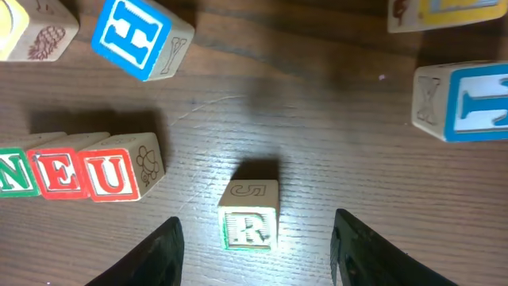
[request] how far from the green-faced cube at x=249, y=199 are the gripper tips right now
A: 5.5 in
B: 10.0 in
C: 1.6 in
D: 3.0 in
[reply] C
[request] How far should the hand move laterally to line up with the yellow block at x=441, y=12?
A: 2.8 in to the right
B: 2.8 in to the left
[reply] A
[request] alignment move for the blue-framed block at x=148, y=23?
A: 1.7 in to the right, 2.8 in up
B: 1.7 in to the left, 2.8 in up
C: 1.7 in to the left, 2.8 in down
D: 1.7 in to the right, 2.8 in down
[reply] B
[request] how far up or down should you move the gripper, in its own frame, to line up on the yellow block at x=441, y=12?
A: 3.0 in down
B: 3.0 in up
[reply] B
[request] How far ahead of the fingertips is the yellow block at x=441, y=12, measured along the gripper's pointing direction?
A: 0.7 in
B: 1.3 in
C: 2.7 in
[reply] B
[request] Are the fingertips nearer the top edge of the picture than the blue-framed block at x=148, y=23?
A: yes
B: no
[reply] B
